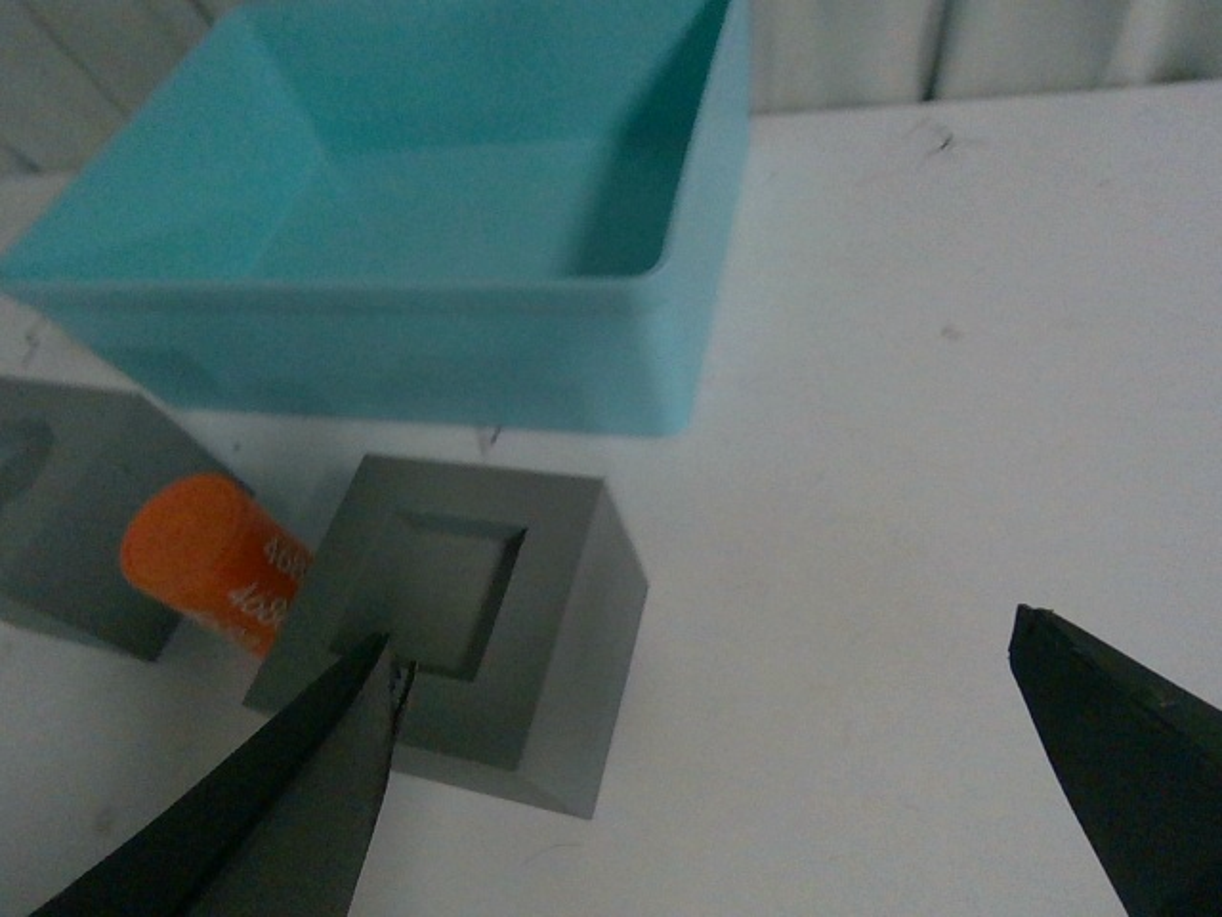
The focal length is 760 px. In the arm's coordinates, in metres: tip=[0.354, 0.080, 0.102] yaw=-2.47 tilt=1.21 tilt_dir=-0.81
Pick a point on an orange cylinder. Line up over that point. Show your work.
Orange cylinder: at (205, 549)
Spot straight below the gripper: (758, 890)
Error right in the picture ~ -0.171 m
Error up in the picture ~ 0.091 m
Picture right, in the arm's axes = (cos(yaw), sin(yaw)) = (cos(-2.47), sin(-2.47)) = (-0.783, -0.622)
Picture up, in the arm's axes = (-sin(yaw), cos(yaw)) = (0.622, -0.783)
Move = error right * picture right + error up * picture up = -0.171 * (-0.783, -0.622) + 0.091 * (0.622, -0.783) = (0.190, 0.035) m
Goal = tip + move = (0.354, 0.080) + (0.190, 0.035) = (0.544, 0.115) m
Length of the move = sqrt(0.190**2 + 0.035**2) = 0.193 m
Lined up to begin with (within 0.02 m)? 0.193 >= 0.02, so no
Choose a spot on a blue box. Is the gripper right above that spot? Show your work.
Blue box: at (451, 211)
Spot straight below the gripper: (758, 890)
Error right in the picture ~ -0.145 m
Error up in the picture ~ 0.368 m
Picture right, in the arm's axes = (cos(yaw), sin(yaw)) = (cos(-2.47), sin(-2.47)) = (-0.783, -0.622)
Picture up, in the arm's axes = (-sin(yaw), cos(yaw)) = (0.622, -0.783)
Move = error right * picture right + error up * picture up = -0.145 * (-0.783, -0.622) + 0.368 * (0.622, -0.783) = (0.342, -0.198) m
Goal = tip + move = (0.354, 0.080) + (0.342, -0.198) = (0.696, -0.118) m
Length of the move = sqrt(0.342**2 + (-0.198)**2) = 0.395 m
Lined up (within 0.02 m)? 0.395 >= 0.02, so no
